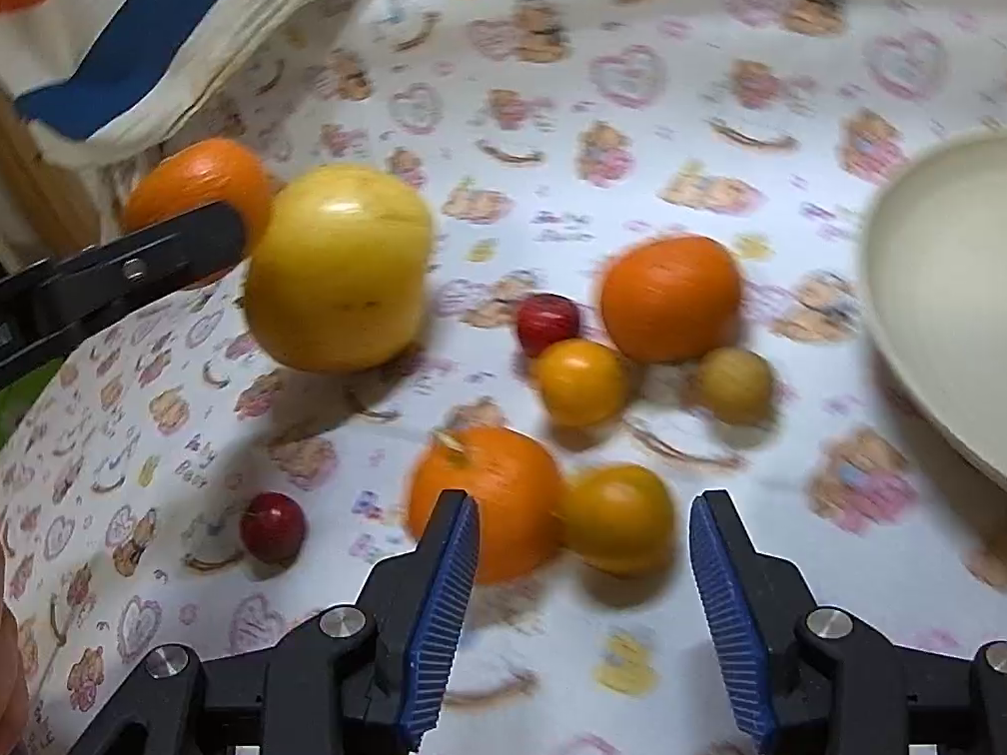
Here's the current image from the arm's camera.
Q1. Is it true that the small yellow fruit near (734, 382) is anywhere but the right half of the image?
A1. No.

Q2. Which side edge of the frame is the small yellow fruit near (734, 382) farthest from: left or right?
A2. Left.

